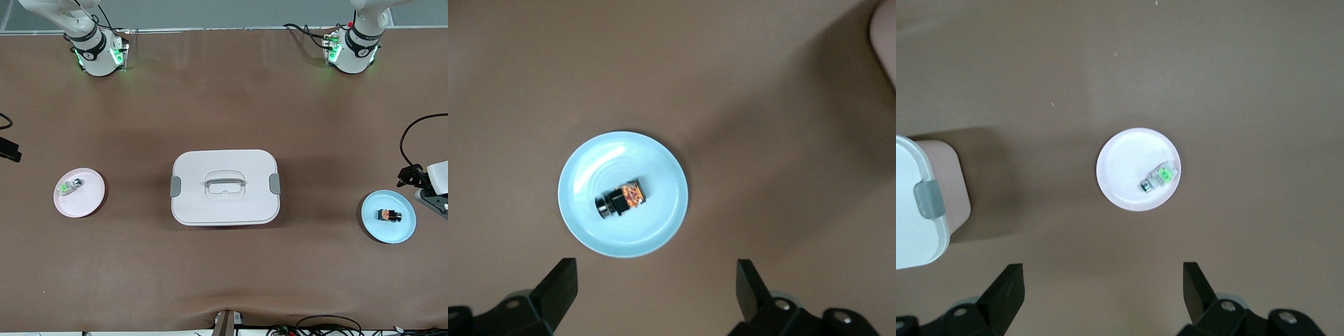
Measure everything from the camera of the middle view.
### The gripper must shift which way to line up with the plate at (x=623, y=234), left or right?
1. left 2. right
1

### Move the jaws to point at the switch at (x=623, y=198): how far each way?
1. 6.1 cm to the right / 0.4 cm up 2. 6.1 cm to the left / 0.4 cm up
2

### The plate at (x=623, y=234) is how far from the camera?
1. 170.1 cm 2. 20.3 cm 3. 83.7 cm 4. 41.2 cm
4

